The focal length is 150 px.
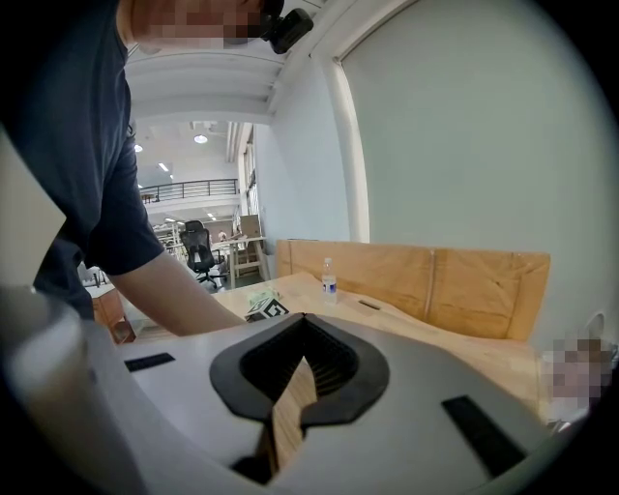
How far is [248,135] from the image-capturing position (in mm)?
4037

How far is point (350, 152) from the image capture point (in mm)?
805

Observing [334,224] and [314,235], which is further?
[314,235]

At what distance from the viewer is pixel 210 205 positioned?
518.6cm

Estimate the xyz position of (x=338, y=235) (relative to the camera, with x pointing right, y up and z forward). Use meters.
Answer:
(0.189, 0.062, 0.918)

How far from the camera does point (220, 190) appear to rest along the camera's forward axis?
524.7 cm

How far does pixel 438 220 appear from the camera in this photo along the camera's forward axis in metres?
0.542

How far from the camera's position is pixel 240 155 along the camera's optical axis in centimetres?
481.0

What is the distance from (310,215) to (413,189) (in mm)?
758

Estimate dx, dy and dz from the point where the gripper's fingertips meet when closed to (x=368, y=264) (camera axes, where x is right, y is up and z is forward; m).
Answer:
(0.301, -0.044, 0.595)

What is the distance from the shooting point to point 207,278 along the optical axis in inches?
88.83

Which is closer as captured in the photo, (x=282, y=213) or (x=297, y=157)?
(x=297, y=157)

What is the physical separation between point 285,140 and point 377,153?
1112 mm

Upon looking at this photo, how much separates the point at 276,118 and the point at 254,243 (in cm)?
192.3

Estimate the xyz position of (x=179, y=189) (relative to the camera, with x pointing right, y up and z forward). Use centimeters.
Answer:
(-521.9, 226.0, 453.0)

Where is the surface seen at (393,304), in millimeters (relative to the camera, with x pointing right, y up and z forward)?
(385, -271, 592)

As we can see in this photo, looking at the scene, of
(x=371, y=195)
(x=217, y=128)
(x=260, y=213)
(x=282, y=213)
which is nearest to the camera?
(x=371, y=195)

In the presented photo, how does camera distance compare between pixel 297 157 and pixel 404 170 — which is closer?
pixel 404 170

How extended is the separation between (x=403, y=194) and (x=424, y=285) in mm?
469

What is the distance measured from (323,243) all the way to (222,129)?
5.933 m

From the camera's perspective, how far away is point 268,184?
2.074 meters

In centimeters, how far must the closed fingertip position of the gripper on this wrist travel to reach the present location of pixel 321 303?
64.3

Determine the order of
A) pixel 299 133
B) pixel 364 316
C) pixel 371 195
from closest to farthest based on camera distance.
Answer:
1. pixel 364 316
2. pixel 371 195
3. pixel 299 133

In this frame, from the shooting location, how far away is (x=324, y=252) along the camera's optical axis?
3.295 feet

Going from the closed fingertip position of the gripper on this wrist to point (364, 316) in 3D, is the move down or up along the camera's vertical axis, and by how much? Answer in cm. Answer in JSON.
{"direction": "down", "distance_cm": 24.0}

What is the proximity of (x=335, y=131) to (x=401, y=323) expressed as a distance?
107.6 cm

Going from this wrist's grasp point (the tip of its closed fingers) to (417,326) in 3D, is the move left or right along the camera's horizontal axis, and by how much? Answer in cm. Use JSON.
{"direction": "right", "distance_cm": 39.8}
